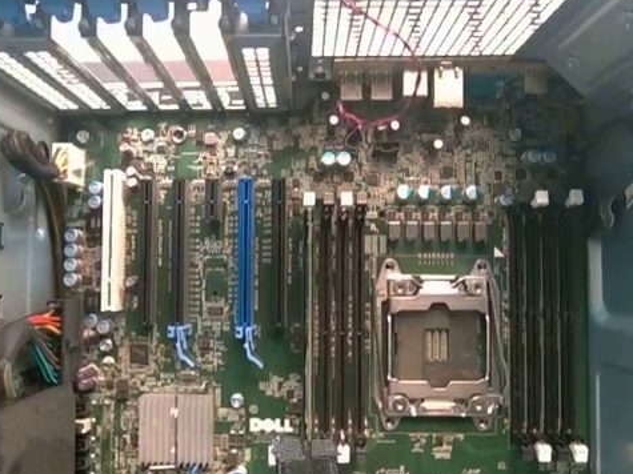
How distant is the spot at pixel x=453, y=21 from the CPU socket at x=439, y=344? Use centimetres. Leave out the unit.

17.9

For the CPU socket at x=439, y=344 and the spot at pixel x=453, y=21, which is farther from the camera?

CPU socket at x=439, y=344

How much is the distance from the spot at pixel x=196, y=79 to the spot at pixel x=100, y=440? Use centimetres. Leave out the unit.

22.4

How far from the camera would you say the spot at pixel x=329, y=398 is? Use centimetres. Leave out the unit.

31.5

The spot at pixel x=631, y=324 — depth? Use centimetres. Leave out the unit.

29.1

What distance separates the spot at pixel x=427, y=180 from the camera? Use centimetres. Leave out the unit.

33.0

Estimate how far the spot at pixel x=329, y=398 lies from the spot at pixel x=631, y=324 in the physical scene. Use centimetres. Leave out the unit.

17.1

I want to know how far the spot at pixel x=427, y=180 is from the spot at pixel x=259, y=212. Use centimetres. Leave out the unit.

10.6

